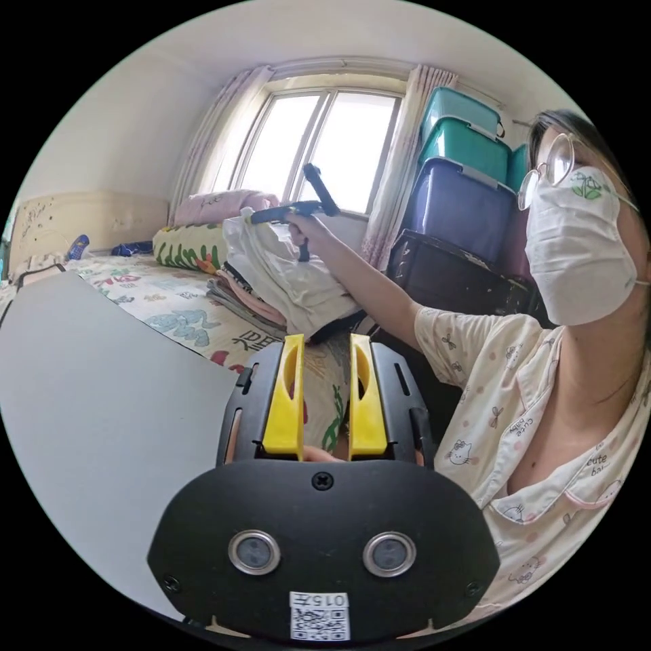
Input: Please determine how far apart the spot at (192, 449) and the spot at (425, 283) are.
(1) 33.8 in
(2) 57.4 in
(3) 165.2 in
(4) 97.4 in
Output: (1)
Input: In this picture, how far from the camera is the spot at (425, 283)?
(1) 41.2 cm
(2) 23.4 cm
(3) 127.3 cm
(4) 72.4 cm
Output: (4)
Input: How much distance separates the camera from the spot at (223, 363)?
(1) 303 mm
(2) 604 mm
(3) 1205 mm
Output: (1)
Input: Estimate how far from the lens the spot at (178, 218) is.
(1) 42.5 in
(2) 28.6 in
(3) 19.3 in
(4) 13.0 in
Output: (1)
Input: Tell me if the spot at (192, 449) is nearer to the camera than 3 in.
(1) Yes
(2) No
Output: (2)
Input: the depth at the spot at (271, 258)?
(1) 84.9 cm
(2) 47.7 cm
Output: (2)
